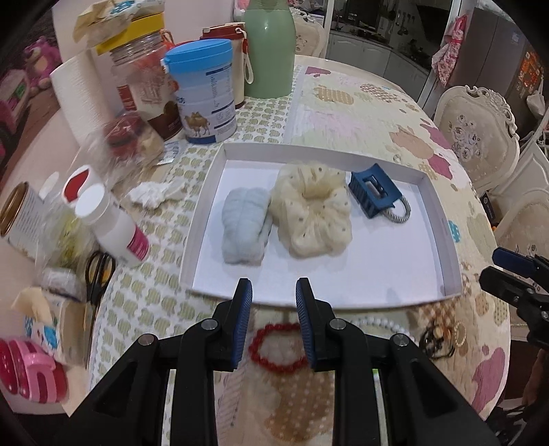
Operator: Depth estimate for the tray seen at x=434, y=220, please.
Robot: 25.8cm
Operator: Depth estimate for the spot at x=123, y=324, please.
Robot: 17.8cm
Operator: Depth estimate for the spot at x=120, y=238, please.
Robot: 17.5cm
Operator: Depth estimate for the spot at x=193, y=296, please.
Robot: 20.7cm
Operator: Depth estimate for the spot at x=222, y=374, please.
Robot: 17.0cm
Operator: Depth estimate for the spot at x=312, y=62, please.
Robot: 60.6cm
